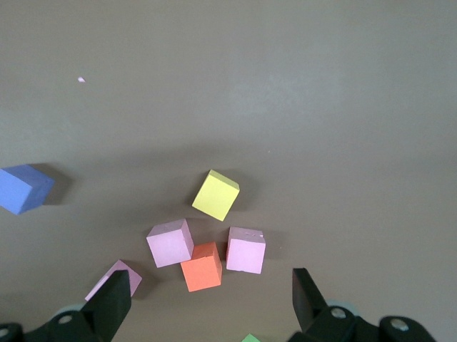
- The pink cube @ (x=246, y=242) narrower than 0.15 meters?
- Yes.
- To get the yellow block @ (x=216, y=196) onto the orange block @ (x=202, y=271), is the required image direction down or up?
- Down.
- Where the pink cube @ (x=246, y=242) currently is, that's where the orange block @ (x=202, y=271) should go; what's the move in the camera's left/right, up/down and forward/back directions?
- Right 0.077 meters / up 0.053 meters / back 0.008 meters.
